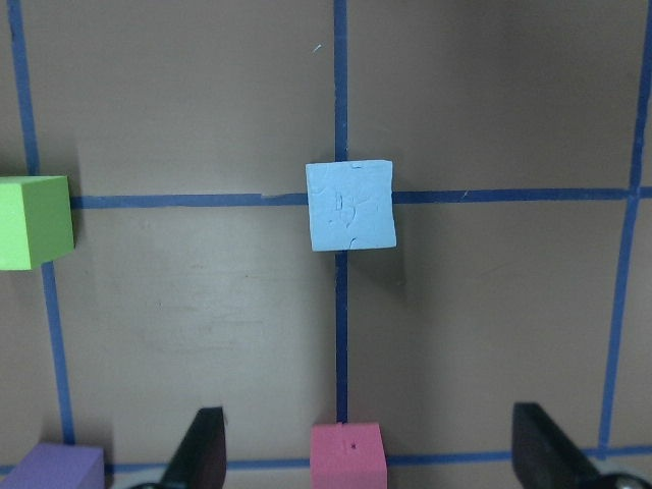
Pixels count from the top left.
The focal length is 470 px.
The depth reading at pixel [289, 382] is 410 mm.
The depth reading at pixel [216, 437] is 136 mm.
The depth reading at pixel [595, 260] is 397 mm.
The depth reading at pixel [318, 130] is 368 mm.
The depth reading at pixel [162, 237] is 381 mm.
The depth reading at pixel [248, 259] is 387 mm.
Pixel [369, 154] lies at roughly 373 mm from the camera.
